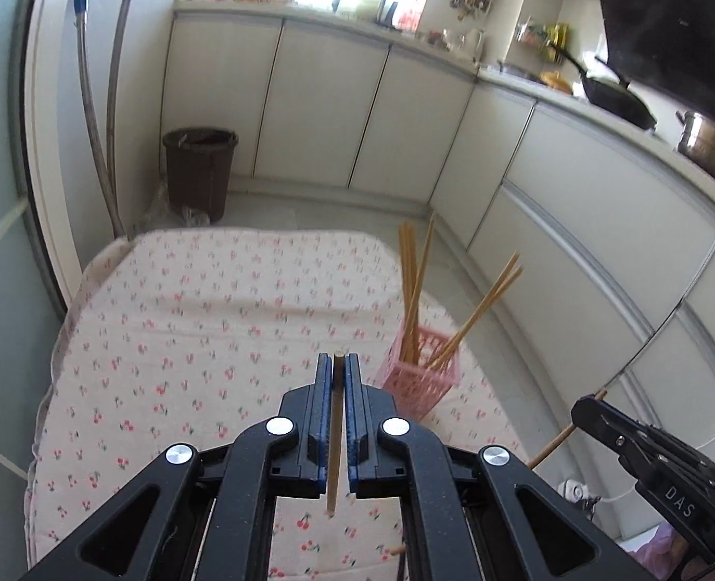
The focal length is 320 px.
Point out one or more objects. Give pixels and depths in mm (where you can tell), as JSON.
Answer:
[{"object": "cherry-print cloth", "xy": [215, 320], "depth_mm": 414}, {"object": "black frying pan", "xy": [616, 97]}, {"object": "brown waste bin", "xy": [200, 169], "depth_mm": 841}, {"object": "L-shaped counter", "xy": [512, 76], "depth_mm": 861}]

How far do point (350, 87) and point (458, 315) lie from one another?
0.907 meters

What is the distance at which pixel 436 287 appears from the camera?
1.112 metres

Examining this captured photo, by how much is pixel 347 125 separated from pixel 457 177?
503 mm

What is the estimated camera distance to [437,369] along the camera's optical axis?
0.367 m

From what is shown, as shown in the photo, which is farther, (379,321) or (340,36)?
(340,36)

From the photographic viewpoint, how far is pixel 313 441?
2.99 inches

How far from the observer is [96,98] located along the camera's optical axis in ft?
1.264

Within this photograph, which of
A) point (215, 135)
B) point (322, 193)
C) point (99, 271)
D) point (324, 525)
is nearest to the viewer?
point (324, 525)

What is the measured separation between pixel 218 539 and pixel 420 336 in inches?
13.86

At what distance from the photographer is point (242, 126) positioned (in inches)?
40.49

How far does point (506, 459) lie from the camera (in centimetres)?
6.7

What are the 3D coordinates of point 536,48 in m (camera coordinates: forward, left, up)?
(1.097, -0.947, 1.231)

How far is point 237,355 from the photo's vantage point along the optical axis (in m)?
0.385

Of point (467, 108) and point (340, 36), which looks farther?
point (467, 108)

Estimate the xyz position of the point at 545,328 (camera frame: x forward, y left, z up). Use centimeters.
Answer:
(83.1, -55.6, -11.3)

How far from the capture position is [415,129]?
1197mm

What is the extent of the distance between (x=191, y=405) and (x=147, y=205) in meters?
0.920
